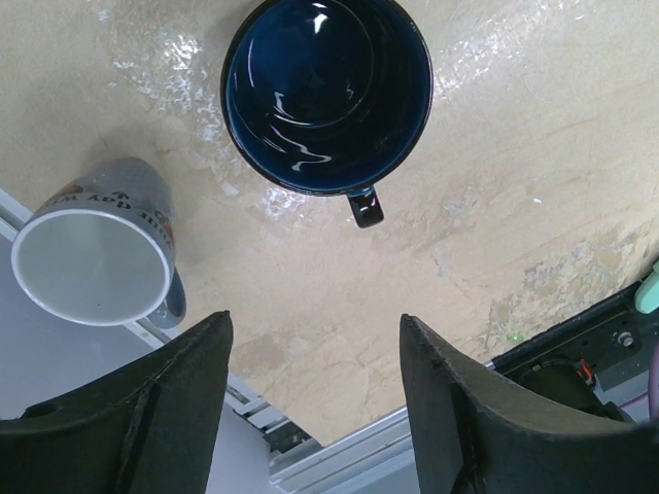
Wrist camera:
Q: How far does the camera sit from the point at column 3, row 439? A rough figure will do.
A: roughly 5 centimetres
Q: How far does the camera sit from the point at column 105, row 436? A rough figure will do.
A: roughly 7 centimetres
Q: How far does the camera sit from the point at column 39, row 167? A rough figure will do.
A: roughly 27 centimetres
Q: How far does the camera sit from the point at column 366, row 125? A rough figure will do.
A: roughly 25 centimetres
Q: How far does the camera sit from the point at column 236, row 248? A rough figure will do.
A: roughly 32 centimetres
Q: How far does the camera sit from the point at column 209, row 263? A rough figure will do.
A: roughly 32 centimetres
